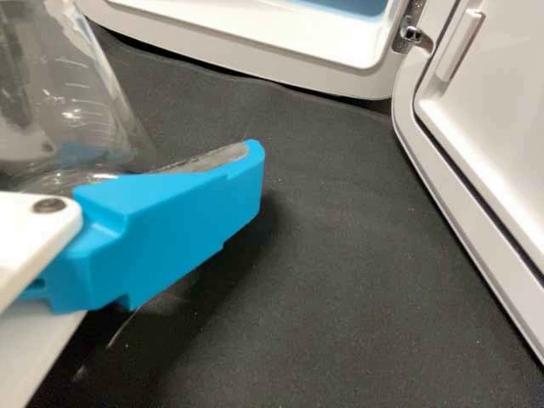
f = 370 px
**The point at (268, 247) — depth? Tell me briefly.**
17.7 centimeters.

**Range to the point at (380, 277)? Answer in a sentence.**
It's about 17.3 centimeters away.

**Is the point at (513, 72) more than 8 centimeters from where the picture was taken?**
yep

**Depth of the point at (479, 63) from the viewer? Answer in a sentence.**
The camera is 17.9 centimeters from the point at (479, 63).

**The point at (513, 72) is how far from the point at (380, 277)? Tell me briefly.**
Straight line: 10.6 centimeters.

